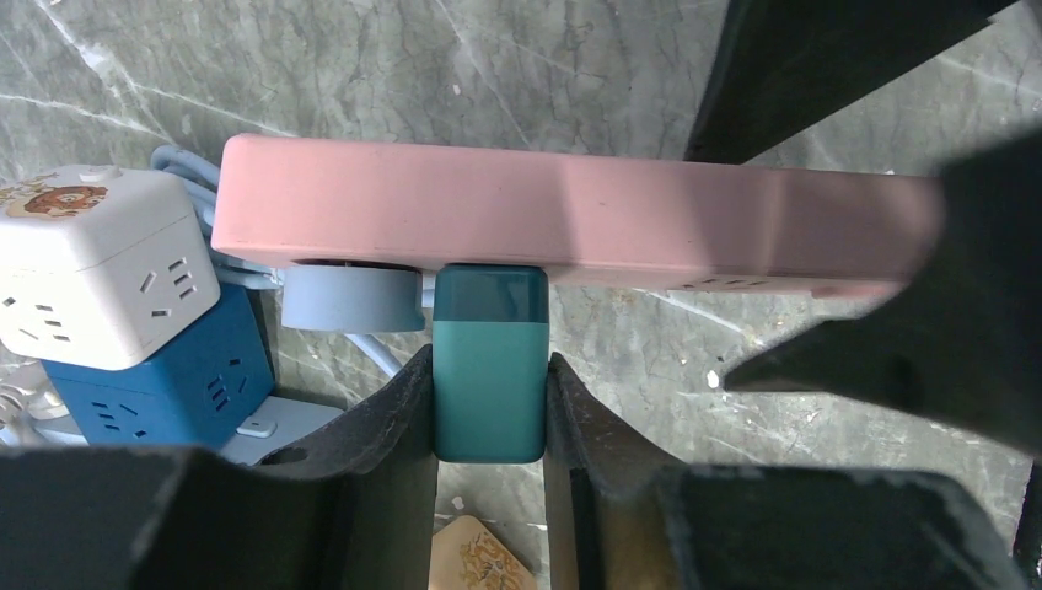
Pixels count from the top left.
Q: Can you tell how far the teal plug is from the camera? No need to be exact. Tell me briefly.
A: Roughly 119 mm.
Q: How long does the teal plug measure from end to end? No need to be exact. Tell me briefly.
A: It comes to about 43 mm.
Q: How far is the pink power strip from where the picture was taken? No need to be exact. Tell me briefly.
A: 122 mm or so.
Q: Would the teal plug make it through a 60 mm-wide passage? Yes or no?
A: Yes
